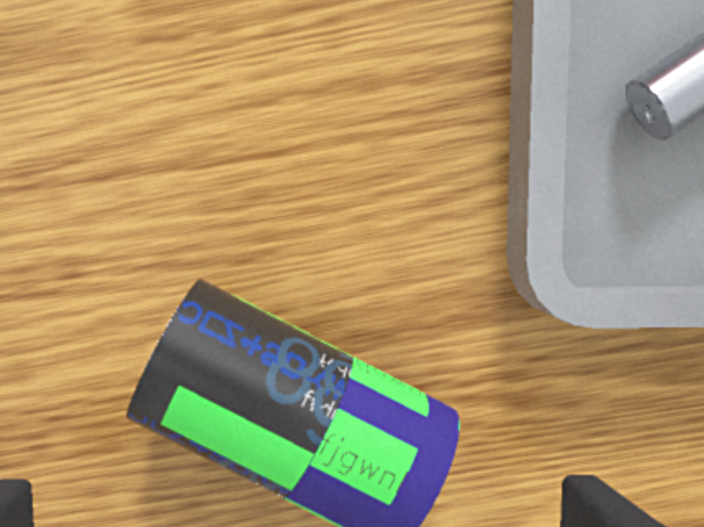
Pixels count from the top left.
depth at the surface at (251, 233) (cm) ... 16.8
distance camera to the surface at (550, 270) (cm) ... 15.6
the surface at (323, 18) depth (cm) ... 16.6
